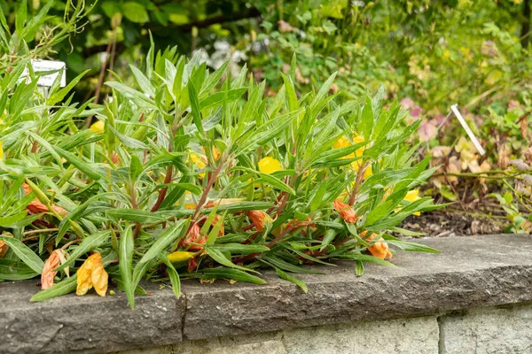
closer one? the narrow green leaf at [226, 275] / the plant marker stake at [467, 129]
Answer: the narrow green leaf
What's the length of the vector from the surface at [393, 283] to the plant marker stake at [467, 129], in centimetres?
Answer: 43.0 centimeters
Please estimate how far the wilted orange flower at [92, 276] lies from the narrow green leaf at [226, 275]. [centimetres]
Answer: 15.4 centimeters
